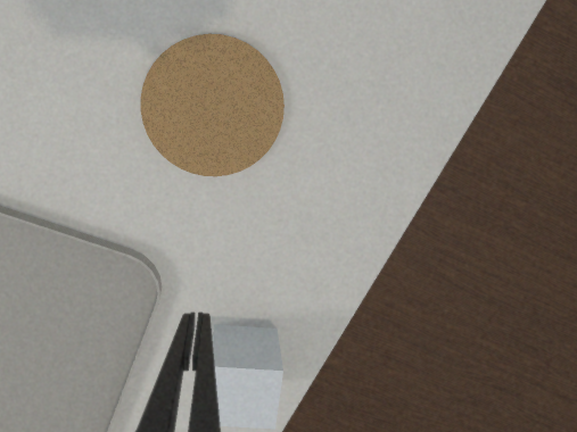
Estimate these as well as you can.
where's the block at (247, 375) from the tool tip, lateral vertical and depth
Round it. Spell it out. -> Right by one inch, down by six inches, forward by seven inches
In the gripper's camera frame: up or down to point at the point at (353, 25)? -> Up
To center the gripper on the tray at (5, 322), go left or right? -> Left
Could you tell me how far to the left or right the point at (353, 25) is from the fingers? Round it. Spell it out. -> Right by four inches
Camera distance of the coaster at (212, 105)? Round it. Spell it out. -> Fourteen inches
